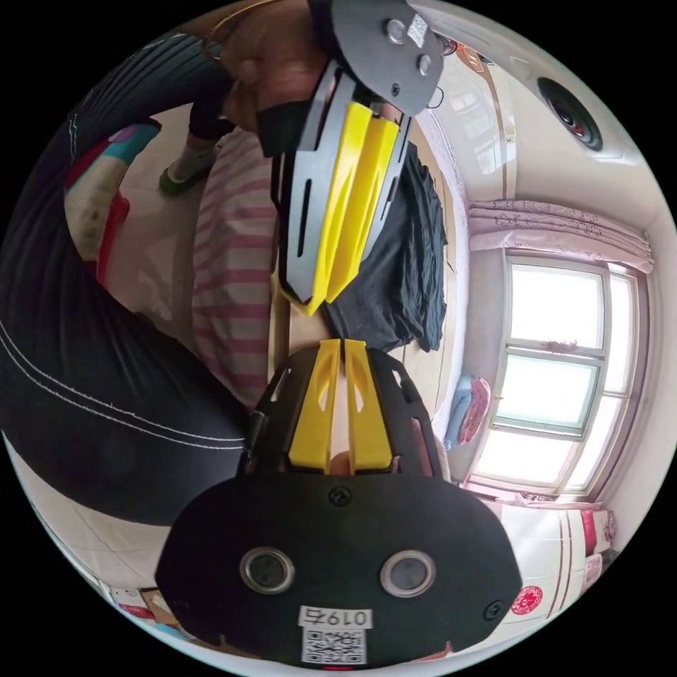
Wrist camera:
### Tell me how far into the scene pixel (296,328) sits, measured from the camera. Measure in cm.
20.5 cm.

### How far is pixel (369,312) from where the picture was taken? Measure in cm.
31.3 cm.

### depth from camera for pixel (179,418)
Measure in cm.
13.5 cm.

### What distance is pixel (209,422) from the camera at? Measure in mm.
163 mm.

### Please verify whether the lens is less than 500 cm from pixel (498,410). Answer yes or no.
Yes.

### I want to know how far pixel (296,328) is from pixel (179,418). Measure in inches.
5.7 in.

